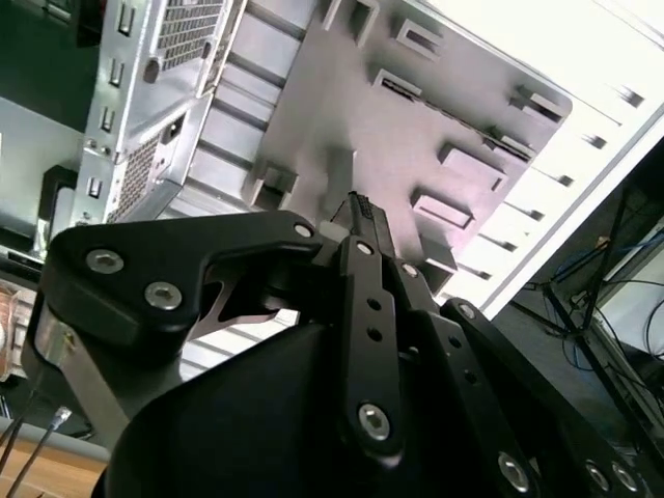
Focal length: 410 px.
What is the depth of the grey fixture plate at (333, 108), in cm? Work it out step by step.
Real size ≈ 21.5 cm
Edge pixels: (290, 72), (505, 196)
Apparent size = √((505 − 290)² + (196 − 72)²) = 248 px
Depth = focal length × real size / apparent size = 410 × 21.5 / 248 = 35.5 cm
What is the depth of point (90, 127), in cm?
18.6
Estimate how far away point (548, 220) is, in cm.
39.0
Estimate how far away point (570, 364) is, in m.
1.59
